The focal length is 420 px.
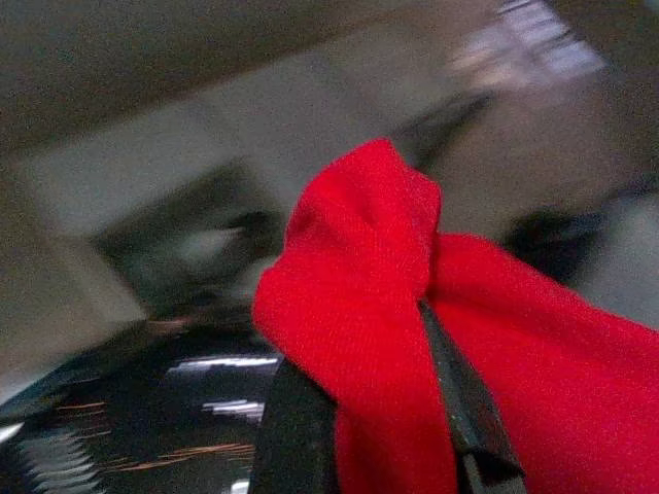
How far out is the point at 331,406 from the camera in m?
0.065

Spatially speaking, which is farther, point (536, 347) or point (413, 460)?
point (536, 347)

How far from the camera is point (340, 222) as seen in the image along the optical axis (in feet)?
0.265

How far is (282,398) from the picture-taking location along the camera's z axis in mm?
68

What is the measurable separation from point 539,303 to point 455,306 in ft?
0.065

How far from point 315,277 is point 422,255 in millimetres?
23

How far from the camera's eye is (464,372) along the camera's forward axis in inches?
2.53

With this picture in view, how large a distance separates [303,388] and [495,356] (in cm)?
5.0

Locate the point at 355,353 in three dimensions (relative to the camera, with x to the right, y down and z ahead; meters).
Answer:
(0.003, 0.016, 0.062)

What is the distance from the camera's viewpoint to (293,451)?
0.200 ft

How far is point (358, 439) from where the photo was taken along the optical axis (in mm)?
63

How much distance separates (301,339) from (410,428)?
0.021m

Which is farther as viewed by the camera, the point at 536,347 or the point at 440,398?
the point at 536,347

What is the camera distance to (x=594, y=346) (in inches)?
3.60

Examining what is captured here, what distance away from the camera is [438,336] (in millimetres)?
66

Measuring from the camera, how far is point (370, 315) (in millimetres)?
65

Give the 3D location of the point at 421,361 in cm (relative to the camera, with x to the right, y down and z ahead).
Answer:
(1.3, 1.7, 6.2)

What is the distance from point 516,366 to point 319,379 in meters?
0.050

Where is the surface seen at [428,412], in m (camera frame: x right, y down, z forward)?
(0.014, 0.024, 0.059)

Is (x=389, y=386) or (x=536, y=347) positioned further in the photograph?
(x=536, y=347)

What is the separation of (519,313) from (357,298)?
0.174ft
